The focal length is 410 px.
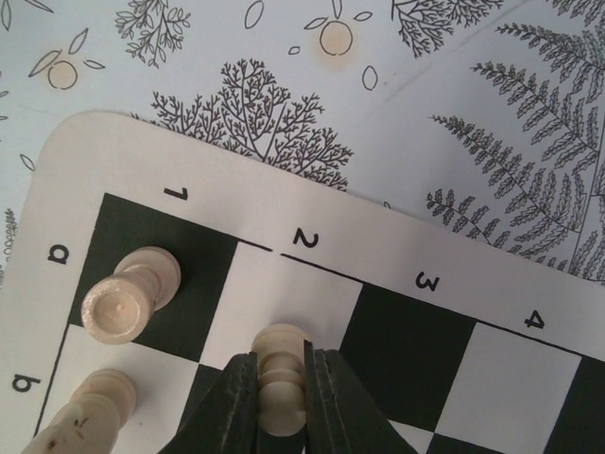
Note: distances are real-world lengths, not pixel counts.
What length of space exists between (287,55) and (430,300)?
3.12 inches

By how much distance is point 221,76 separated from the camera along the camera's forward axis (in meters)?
0.106

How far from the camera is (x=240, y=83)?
0.352ft

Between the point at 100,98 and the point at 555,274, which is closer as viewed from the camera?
the point at 100,98

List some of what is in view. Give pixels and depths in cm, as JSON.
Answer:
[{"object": "light pawn", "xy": [282, 344], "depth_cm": 10.0}]

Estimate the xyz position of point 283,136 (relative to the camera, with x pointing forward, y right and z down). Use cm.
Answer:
(11.0, -0.5, -2.4)

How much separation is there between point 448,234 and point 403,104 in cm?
3.9

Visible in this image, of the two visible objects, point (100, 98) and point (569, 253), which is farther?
point (569, 253)

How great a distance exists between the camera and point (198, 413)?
0.064 m

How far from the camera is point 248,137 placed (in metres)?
0.109

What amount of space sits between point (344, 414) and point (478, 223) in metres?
0.079

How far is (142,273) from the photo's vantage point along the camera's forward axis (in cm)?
8.9

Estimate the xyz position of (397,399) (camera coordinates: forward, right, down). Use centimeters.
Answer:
(12.1, 2.8, 5.1)

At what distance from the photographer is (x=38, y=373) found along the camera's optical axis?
4.17 inches

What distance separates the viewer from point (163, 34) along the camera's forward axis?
4.07 inches

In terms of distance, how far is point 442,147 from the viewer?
11.7 cm

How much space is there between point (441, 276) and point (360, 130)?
4.8 centimetres

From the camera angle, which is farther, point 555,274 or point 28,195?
point 555,274
